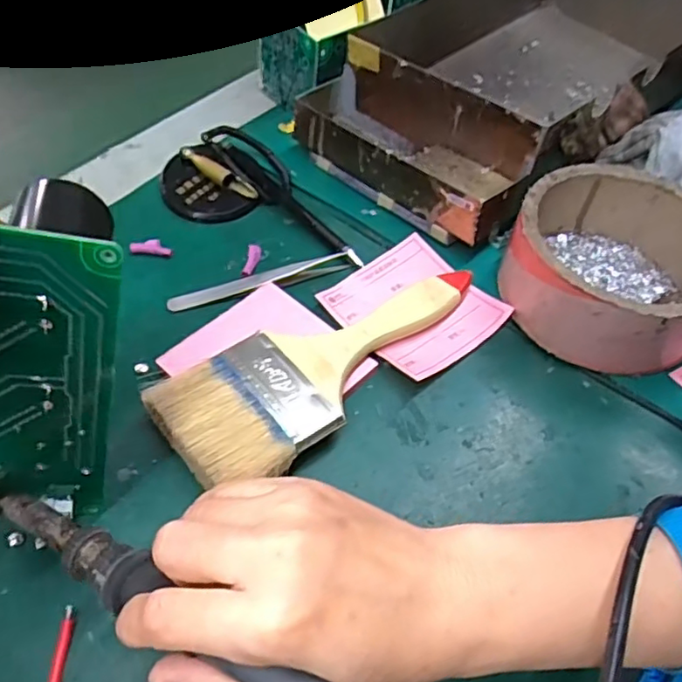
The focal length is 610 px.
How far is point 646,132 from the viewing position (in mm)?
429

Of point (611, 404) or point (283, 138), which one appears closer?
point (611, 404)

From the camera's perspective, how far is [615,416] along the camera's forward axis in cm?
33.1

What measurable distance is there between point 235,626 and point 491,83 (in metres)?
0.479

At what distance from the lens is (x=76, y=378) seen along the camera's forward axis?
0.217 m

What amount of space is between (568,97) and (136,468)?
444mm

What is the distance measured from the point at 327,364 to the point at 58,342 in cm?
14.4

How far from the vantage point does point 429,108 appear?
411 millimetres

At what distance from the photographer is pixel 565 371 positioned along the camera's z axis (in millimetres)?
349

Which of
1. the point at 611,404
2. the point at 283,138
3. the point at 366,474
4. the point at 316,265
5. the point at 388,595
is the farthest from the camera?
the point at 283,138

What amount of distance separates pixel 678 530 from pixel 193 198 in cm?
33.7

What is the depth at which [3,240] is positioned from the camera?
17.5 centimetres

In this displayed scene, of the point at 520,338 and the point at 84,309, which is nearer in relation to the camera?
the point at 84,309

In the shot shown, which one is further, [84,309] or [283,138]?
[283,138]

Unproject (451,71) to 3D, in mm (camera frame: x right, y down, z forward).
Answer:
(91, -221, 525)

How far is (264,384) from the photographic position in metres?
0.303

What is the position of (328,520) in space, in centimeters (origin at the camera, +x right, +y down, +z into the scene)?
(-0.4, 5.7, 18.8)

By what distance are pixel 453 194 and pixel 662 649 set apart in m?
0.271

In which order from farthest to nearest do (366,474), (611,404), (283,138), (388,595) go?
1. (283,138)
2. (611,404)
3. (366,474)
4. (388,595)

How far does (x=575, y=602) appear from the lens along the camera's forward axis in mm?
183

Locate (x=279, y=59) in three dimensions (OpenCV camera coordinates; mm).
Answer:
(-46, -207, 470)

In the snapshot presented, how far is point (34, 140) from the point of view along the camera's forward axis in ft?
1.526

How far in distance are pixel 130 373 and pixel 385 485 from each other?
14.9cm
